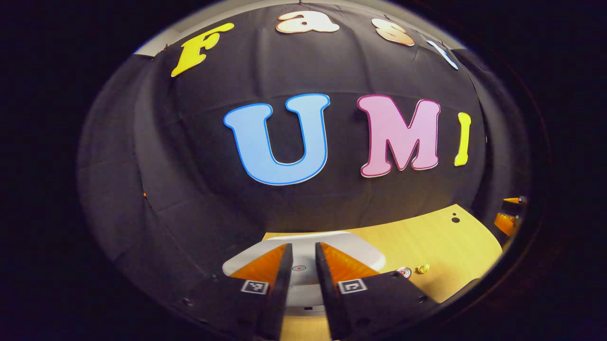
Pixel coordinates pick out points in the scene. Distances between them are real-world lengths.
How far off is the spot at (180, 183) from the spot at (271, 282)? The Euclidean distance from the spot at (271, 282) to the spot at (180, 183) measures 67.4 centimeters.
camera to the spot at (271, 282) distance pls Relative to the camera, the spot at (271, 282) sits at a depth of 6.6 centimeters.
From the camera, how far is the spot at (350, 63)? From the viewpoint of this photo, the spot at (350, 63) is 32.9 centimeters away.
